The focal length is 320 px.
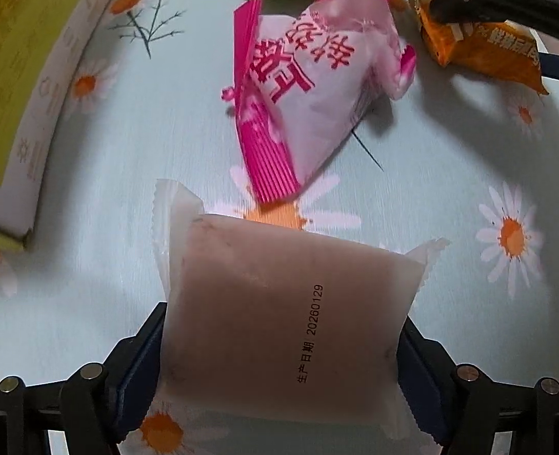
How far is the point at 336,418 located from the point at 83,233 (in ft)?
0.47

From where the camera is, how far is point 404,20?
0.20 meters

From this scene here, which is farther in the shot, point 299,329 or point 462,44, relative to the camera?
point 462,44

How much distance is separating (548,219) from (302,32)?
21.2 centimetres

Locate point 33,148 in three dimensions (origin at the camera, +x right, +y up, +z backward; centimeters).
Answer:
(-12.9, 4.1, -12.4)

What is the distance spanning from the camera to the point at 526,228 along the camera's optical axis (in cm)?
16.7

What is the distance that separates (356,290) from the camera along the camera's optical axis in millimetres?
93

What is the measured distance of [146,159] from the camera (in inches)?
5.95

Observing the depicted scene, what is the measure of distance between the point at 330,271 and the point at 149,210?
97mm

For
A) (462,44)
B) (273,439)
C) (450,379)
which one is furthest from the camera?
(462,44)

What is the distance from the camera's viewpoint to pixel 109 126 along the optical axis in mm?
153

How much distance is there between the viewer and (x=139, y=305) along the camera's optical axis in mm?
135

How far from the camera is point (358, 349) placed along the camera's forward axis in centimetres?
9.2

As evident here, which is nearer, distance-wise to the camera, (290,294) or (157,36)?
(290,294)

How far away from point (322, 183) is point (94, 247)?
0.12m

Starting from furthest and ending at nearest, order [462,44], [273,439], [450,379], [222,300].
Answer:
[462,44], [273,439], [222,300], [450,379]

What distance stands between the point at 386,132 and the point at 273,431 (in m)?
0.17

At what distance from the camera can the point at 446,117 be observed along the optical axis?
177mm

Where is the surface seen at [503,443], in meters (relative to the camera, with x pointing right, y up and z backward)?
(0.148, -0.143, -0.131)

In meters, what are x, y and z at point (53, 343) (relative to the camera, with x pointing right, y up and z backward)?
(-0.117, -0.060, -0.124)

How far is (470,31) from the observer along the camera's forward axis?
14.5cm
